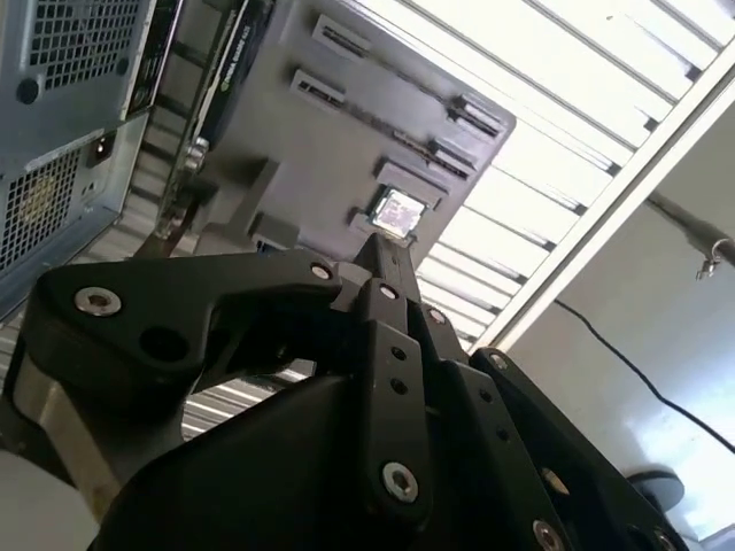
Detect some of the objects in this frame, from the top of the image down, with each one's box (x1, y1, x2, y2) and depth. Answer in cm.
gray metal computer case: [0, 0, 180, 320]; 23.0 cm
silver CPU chip: [371, 189, 427, 239]; 35.7 cm

